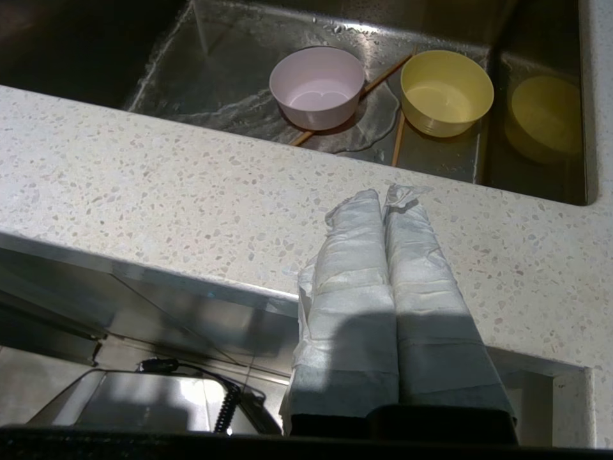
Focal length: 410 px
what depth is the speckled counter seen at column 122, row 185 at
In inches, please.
about 10.1 in
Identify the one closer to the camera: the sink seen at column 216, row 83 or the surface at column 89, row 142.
the surface at column 89, row 142
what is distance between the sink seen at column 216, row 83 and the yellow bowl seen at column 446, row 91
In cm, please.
about 31.5 cm
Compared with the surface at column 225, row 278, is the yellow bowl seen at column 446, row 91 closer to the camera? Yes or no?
no
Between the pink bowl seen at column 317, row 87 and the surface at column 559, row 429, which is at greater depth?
the pink bowl seen at column 317, row 87
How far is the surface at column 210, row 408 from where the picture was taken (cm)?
about 73.4 cm
